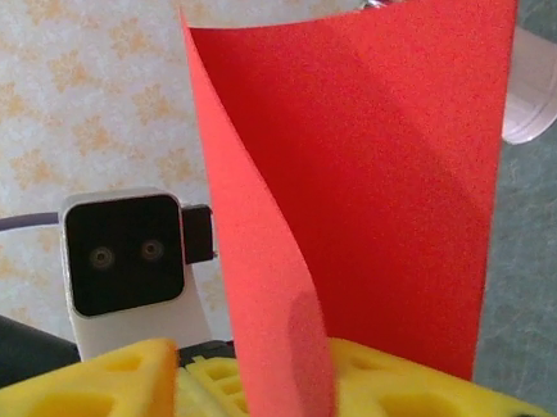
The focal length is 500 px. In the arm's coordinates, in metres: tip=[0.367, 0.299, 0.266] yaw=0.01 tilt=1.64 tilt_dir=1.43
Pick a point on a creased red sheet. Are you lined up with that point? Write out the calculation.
Creased red sheet: at (352, 126)
Going straight down, the gripper lands at: (283, 374)
Error right in the image ≈ 0.046 m
Error up in the image ≈ 0.018 m
Image right, in the arm's axes = (cos(yaw), sin(yaw)) = (cos(0.01), sin(0.01)) = (1.000, 0.010)
Image up, in the arm's axes = (-sin(yaw), cos(yaw)) = (-0.010, 1.000)
Move = error right × image right + error up × image up = 0.046 × (1.000, 0.010) + 0.018 × (-0.010, 1.000) = (0.046, 0.018) m
Target = tip + move = (0.367, 0.299) + (0.046, 0.018) = (0.413, 0.317) m
Distance to move = √(0.046² + 0.018²) = 0.049 m
Lined up (within 0.02 m)? 0.049 ≥ 0.02, so no
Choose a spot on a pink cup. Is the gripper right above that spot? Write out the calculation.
Pink cup: at (543, 67)
Going straight down, the gripper lands at: (283, 374)
Error right in the image ≈ 0.123 m
Error up in the image ≈ 0.329 m
Image right, in the arm's axes = (cos(yaw), sin(yaw)) = (cos(0.01), sin(0.01)) = (1.000, 0.010)
Image up, in the arm's axes = (-sin(yaw), cos(yaw)) = (-0.010, 1.000)
Move = error right × image right + error up × image up = 0.123 × (1.000, 0.010) + 0.329 × (-0.010, 1.000) = (0.120, 0.330) m
Target = tip + move = (0.367, 0.299) + (0.120, 0.330) = (0.487, 0.629) m
Distance to move = √(0.120² + 0.330²) = 0.351 m
Lined up (within 0.02 m)? 0.351 ≥ 0.02, so no
